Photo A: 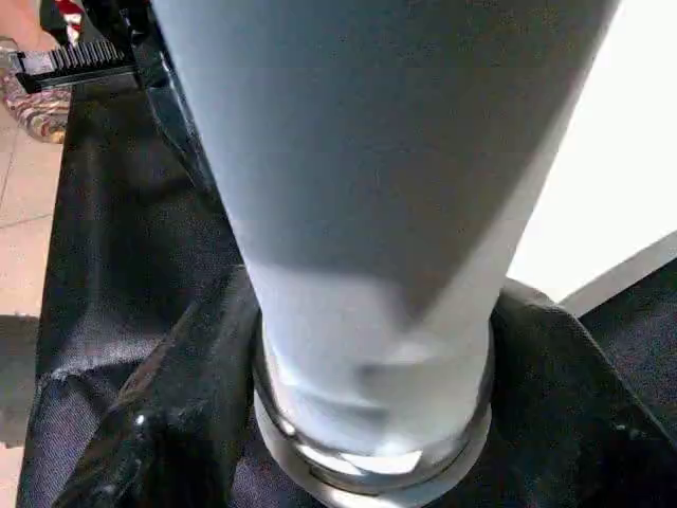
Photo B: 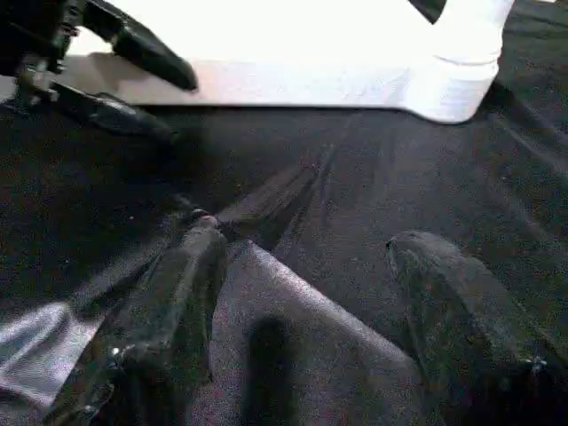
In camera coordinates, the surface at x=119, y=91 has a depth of 218 mm.
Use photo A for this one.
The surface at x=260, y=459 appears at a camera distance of 121 mm.
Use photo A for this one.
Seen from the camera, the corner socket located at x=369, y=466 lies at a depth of 80 mm.
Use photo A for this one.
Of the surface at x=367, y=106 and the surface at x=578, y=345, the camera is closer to the surface at x=367, y=106.
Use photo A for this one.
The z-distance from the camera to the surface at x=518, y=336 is 76 mm.
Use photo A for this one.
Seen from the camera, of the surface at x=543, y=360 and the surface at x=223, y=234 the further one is the surface at x=223, y=234.
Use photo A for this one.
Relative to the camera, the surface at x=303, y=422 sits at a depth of 81 mm.
